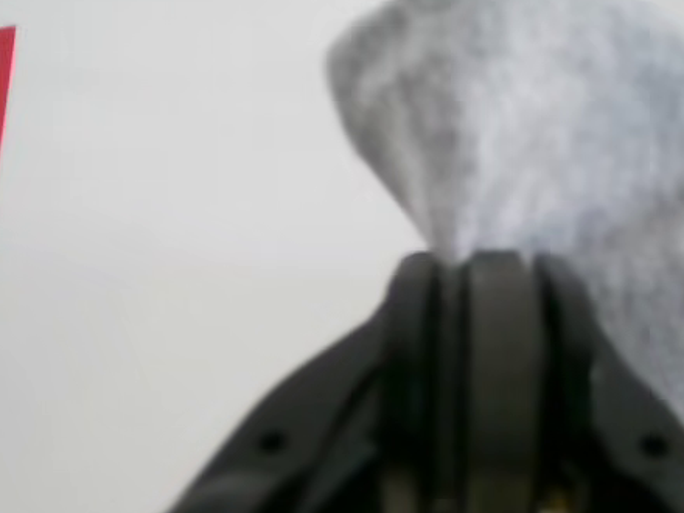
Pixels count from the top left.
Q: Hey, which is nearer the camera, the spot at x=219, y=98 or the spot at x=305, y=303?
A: spot at x=305, y=303
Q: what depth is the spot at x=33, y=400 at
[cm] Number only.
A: 32.4
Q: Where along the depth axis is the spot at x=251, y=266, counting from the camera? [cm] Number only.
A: 31.7
